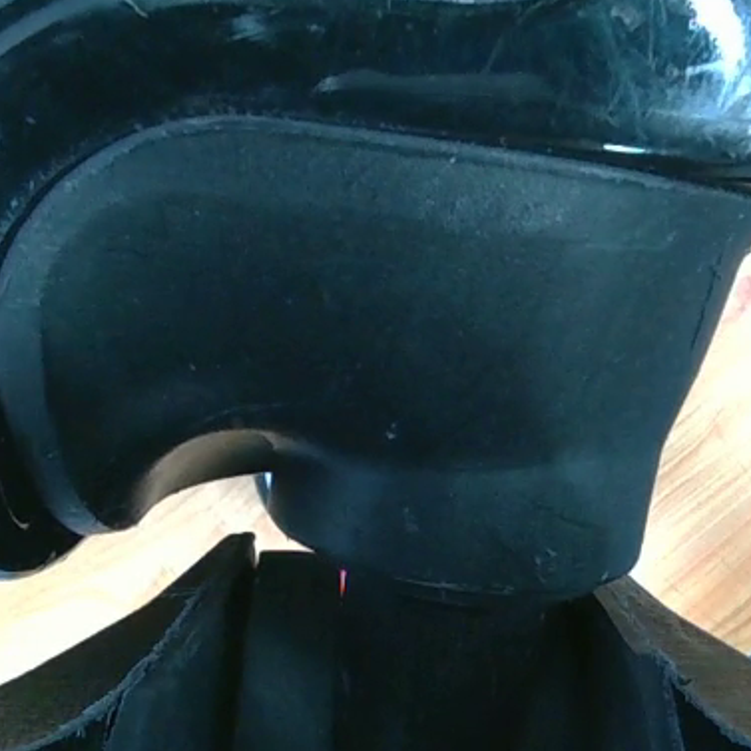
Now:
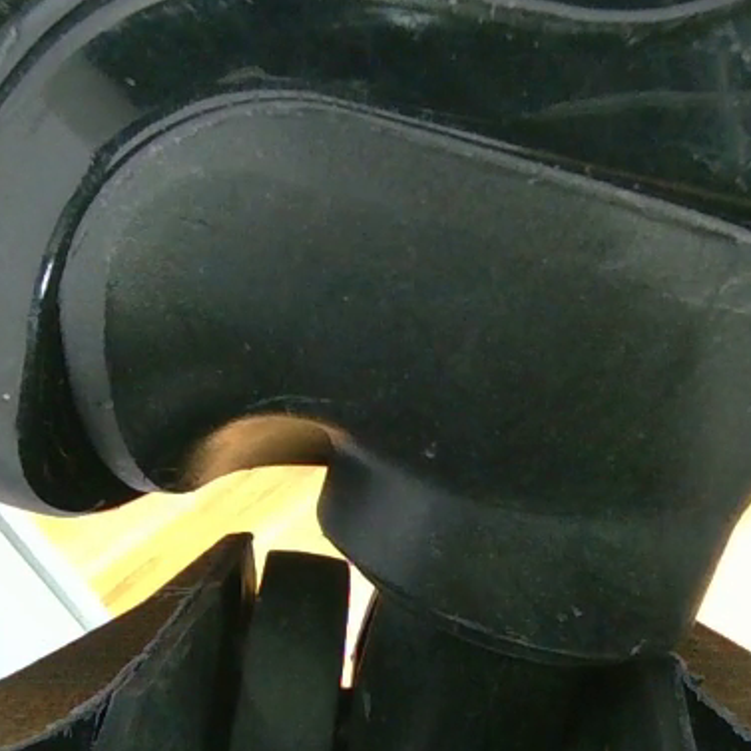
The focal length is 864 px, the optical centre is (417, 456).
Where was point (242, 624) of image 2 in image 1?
on the gripper
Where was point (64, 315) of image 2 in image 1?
moved
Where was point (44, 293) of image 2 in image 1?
moved
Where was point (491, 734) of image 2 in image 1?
moved
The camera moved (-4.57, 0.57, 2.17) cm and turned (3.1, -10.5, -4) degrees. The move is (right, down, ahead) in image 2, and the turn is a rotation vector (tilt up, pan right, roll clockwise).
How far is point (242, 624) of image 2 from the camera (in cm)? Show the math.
Match in image 1: it moves with the camera, so can't triangulate
Depth by eye ~ 12.4 cm
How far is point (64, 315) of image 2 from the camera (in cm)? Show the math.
Match in image 1: it moved, so can't triangulate
Depth by eye ~ 7.6 cm
